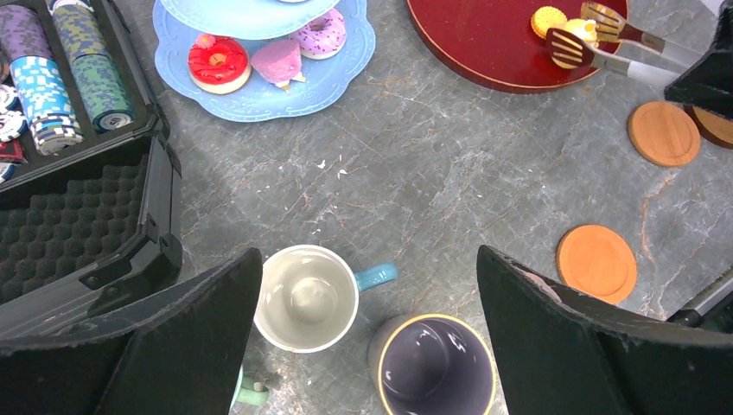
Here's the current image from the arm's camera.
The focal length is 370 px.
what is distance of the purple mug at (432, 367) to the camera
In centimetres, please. about 36.2 cm
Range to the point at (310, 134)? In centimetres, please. about 43.4 cm
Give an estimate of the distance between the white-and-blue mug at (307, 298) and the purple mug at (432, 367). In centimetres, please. about 14.1 cm
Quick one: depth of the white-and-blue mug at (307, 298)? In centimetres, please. about 38.0 cm
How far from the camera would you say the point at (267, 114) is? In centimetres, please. about 41.9 cm
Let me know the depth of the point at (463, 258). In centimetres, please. about 40.8 cm
